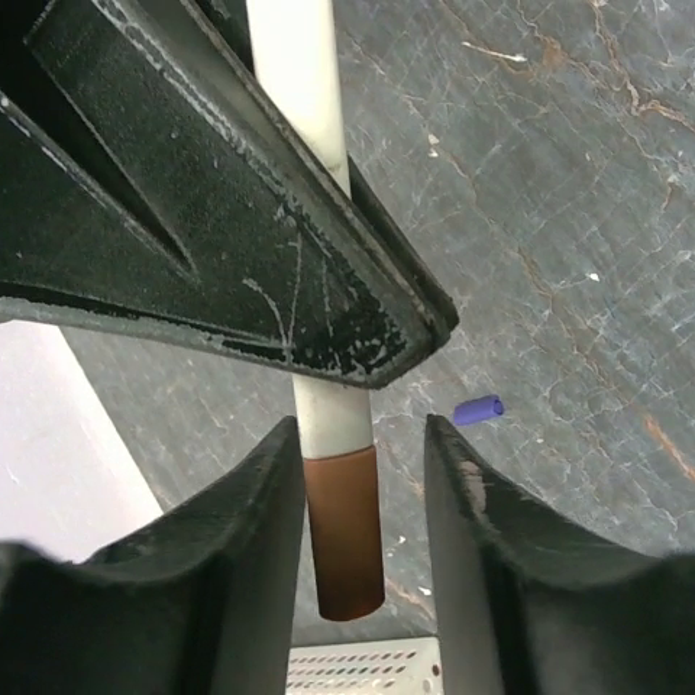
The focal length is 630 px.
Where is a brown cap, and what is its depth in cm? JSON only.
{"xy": [342, 477], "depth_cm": 10.3}
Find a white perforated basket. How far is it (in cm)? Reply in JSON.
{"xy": [394, 666], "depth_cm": 48.3}
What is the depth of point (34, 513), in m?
0.618
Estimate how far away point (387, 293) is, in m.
0.085
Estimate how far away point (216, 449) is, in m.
0.572
